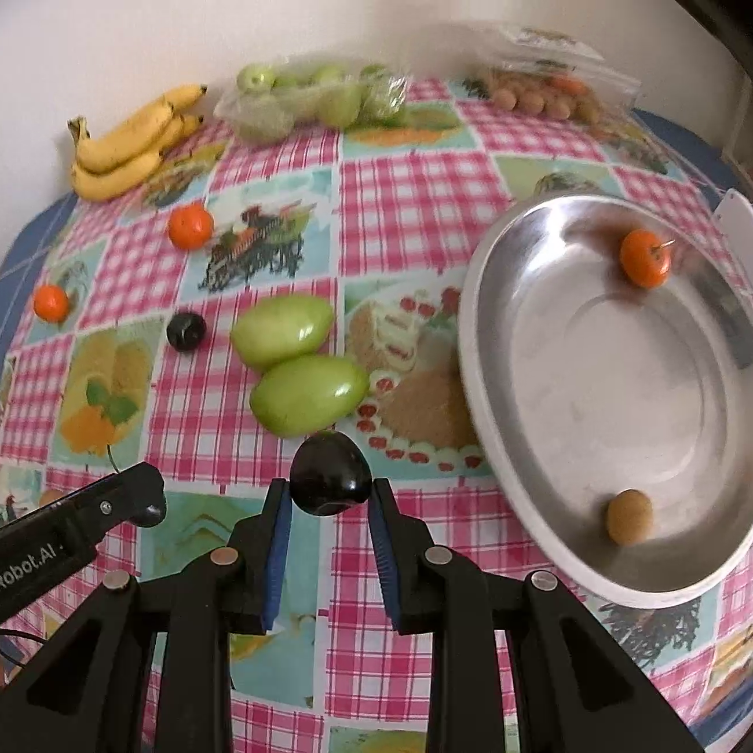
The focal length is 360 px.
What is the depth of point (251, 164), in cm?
27.6
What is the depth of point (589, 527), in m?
0.13
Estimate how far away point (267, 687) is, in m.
0.14
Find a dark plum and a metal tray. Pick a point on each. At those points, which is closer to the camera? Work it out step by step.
Dark plum: at (330, 474), depth: about 11.1 cm
Metal tray: at (477, 359), depth: about 13.9 cm
Depths: 11.1 < 13.9
Closer: dark plum
